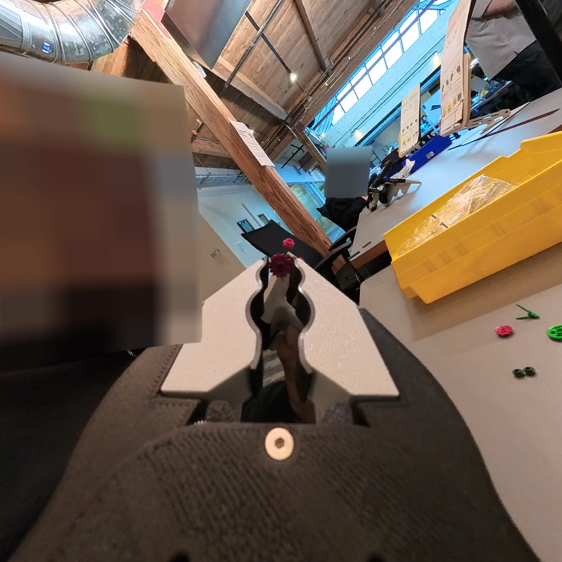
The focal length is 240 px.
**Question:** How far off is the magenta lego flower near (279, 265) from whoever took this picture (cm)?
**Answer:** 14.4 cm.

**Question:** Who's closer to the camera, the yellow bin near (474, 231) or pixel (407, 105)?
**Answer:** The yellow bin near (474, 231).

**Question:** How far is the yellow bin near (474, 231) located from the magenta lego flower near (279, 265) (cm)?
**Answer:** 33.6 cm.

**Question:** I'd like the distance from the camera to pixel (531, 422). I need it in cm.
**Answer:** 18.6 cm.

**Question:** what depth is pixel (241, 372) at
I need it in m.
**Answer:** 0.069 m.

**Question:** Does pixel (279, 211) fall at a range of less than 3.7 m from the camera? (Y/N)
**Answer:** Y.

